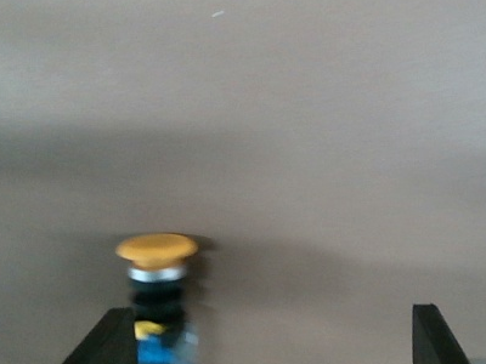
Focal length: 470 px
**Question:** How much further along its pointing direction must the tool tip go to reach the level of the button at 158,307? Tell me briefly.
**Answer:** About 0.096 m along the axis.

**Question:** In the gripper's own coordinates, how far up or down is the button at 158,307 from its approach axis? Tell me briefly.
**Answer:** The gripper should go 0.045 m down.

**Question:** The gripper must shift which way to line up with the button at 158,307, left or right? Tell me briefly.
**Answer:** Pretty sure it's left.

